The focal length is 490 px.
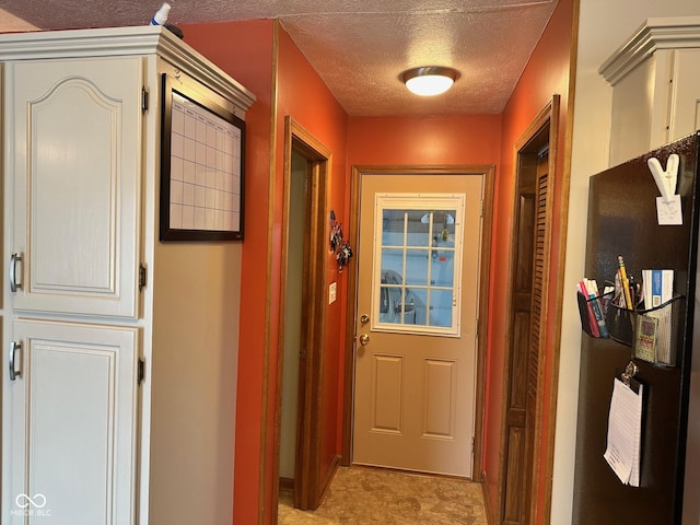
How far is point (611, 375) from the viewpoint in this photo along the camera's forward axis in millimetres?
1260

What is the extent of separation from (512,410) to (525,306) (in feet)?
1.77

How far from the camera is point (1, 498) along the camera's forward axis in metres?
1.55

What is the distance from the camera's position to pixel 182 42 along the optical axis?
1413 mm

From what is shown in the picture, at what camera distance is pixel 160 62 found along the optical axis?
138 centimetres

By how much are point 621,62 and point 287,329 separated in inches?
84.7

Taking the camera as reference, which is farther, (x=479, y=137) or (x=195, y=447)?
(x=479, y=137)

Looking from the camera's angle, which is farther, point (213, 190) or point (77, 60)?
point (213, 190)

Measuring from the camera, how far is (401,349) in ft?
10.8

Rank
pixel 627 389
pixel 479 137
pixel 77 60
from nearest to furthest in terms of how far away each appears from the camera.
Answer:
1. pixel 627 389
2. pixel 77 60
3. pixel 479 137

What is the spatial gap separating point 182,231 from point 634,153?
1337 mm

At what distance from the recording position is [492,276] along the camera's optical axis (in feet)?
10.3

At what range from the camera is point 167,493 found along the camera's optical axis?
5.03 feet

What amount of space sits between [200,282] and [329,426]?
72.4 inches

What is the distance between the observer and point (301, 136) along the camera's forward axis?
2.18 m

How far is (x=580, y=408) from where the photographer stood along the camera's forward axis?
153 centimetres

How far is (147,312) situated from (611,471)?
133 cm

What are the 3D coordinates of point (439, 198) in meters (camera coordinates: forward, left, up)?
(3.18, -0.58, 0.42)

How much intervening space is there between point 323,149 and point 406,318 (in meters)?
1.32

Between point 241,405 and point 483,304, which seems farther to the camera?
point 483,304

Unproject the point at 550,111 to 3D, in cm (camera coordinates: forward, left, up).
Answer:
(170, -70, 53)

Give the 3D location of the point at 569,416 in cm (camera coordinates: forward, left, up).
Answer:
(157, -71, -50)

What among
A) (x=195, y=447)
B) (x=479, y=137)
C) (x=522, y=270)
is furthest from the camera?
(x=479, y=137)
